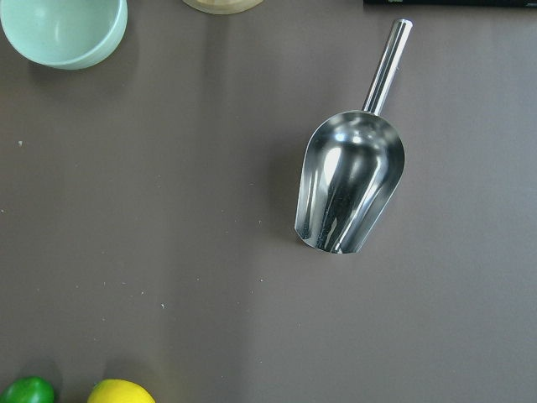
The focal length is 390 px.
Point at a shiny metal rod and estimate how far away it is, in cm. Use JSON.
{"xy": [401, 27], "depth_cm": 37.3}
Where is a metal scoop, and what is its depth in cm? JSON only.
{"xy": [353, 165], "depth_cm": 40.5}
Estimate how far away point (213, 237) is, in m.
0.433
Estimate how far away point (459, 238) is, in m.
0.414
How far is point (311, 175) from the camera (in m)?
0.402
